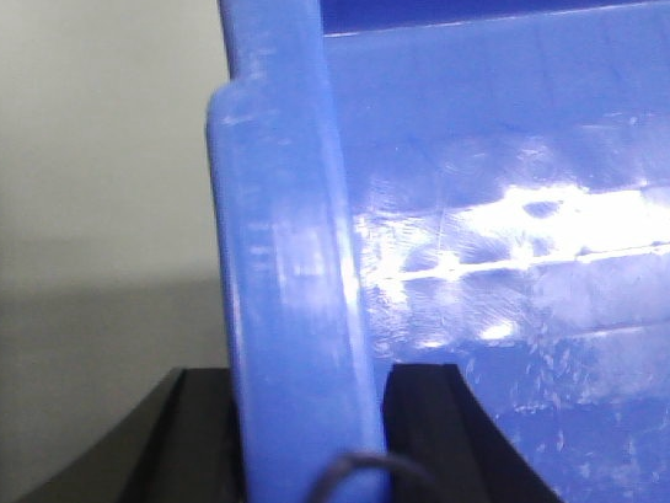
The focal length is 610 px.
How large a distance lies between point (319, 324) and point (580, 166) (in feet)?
0.71

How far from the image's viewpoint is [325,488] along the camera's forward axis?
87mm

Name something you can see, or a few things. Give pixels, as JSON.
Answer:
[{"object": "black cable", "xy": [381, 461]}]

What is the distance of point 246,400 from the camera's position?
0.09 metres

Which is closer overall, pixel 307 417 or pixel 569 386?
pixel 307 417

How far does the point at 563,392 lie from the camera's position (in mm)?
260

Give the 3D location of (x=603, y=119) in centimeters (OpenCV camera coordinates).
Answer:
(12.2, -6.0, 28.5)

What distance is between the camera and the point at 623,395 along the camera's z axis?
26.9 centimetres

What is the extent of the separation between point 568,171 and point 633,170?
0.04 meters

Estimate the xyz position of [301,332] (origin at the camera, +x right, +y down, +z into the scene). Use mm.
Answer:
(-5, 12, 89)

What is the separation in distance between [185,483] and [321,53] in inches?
2.80

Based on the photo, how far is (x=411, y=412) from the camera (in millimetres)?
92

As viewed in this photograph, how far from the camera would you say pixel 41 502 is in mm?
71

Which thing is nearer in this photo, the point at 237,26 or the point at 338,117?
the point at 237,26

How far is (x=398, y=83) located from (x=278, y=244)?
0.21m

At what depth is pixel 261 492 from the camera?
3.36 inches

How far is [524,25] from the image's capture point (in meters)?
0.30
